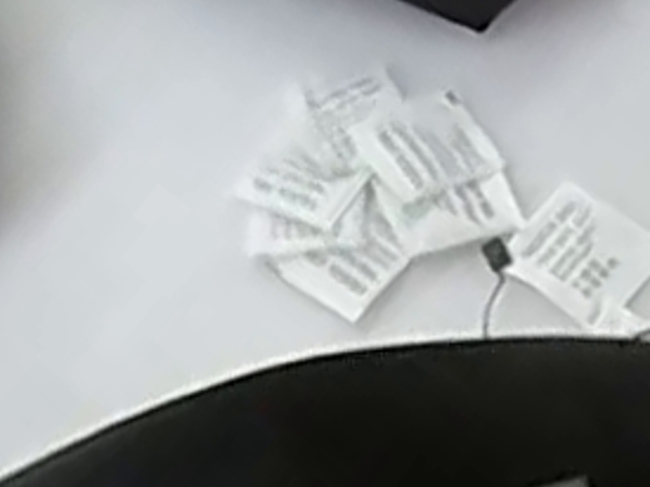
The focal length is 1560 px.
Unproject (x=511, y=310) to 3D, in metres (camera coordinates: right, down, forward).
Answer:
(0.059, 0.021, 0.493)

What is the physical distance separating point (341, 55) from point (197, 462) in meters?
0.30

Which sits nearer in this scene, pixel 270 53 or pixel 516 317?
pixel 516 317

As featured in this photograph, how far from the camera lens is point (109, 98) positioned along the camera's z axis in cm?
54.4

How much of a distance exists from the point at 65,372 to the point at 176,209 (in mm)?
63

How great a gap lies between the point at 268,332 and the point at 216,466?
0.24 m

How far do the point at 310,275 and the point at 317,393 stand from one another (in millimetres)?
243

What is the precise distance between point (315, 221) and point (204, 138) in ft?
0.17

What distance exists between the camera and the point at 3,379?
51.5 cm

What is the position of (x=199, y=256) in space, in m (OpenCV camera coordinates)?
(-0.041, 0.004, 0.521)

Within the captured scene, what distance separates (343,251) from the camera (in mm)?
508

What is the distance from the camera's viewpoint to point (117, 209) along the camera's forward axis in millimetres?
531

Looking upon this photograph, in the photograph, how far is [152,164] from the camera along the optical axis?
533mm

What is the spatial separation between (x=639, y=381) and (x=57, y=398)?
0.915ft

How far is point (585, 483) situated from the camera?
0.29 m

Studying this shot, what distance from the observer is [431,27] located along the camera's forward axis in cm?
54.7

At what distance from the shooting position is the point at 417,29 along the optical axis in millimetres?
548

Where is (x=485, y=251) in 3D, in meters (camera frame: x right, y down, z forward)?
(0.052, 0.003, 0.504)

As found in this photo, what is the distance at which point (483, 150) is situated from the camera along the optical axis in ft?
1.70
